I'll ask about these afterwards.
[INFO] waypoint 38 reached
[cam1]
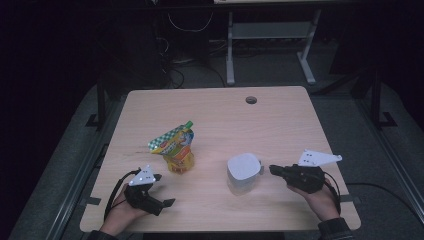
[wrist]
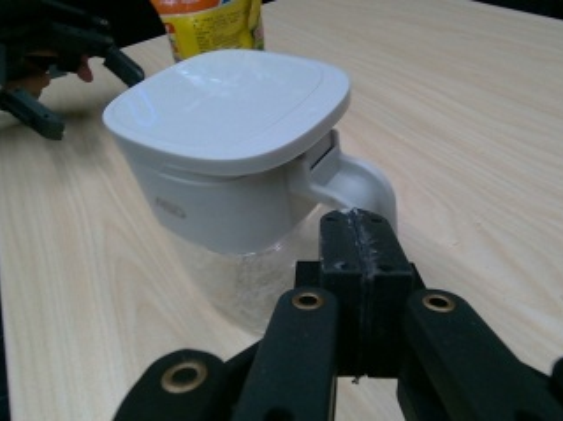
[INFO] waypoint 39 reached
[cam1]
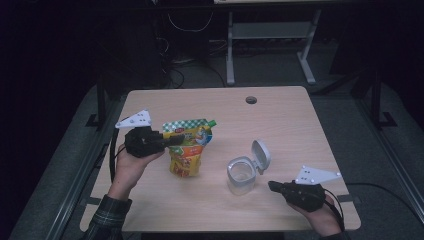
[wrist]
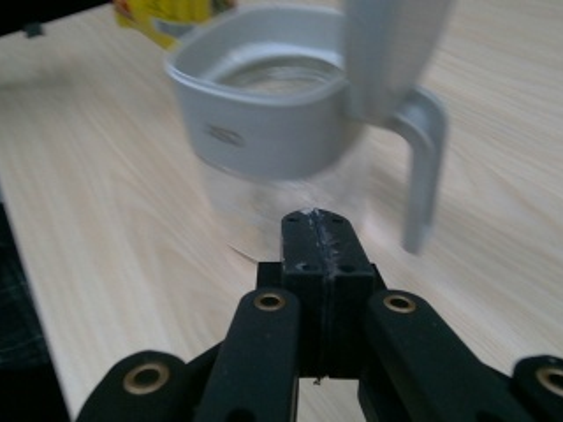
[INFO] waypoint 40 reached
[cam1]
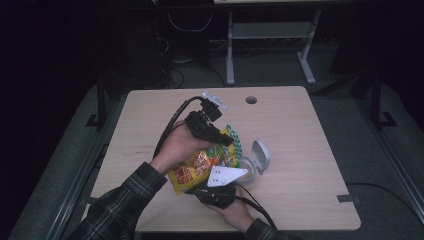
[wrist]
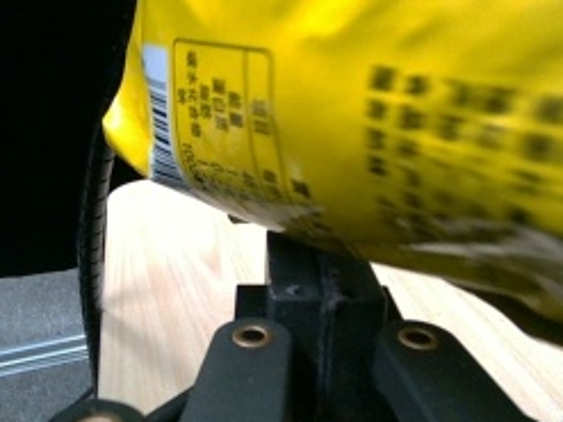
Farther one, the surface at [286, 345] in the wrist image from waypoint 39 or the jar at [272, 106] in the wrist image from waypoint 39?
Looks like the jar at [272, 106] in the wrist image from waypoint 39.
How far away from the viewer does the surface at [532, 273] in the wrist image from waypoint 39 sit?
The camera is 19.0 centimeters from the surface at [532, 273] in the wrist image from waypoint 39.
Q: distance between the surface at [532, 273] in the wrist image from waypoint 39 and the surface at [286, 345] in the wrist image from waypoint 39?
Straight line: 17.9 centimeters.
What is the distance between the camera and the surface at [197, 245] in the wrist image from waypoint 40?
I'd estimate 33.0 centimeters.
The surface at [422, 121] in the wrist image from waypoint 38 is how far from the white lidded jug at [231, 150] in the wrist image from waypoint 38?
Around 24.4 centimeters, point to point.
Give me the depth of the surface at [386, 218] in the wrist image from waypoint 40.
Looks like 6.4 centimeters.
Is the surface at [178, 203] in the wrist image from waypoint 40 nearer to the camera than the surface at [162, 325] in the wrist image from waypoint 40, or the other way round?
Closer: the surface at [162, 325] in the wrist image from waypoint 40
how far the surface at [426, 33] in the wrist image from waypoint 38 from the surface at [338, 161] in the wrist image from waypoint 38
Roughly 39.7 centimeters.
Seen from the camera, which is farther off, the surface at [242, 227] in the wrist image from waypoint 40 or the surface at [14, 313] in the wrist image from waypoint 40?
The farther one is the surface at [14, 313] in the wrist image from waypoint 40.
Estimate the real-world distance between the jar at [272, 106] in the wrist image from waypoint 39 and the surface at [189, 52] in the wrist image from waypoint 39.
It's about 6.0 centimeters.
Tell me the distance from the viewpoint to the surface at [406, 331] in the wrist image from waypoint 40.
7.5 centimeters.
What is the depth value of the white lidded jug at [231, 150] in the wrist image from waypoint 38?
The camera is 11.9 centimeters from the white lidded jug at [231, 150] in the wrist image from waypoint 38.
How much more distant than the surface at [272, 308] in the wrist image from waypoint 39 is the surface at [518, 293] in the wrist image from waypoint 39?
About 11.3 centimeters.
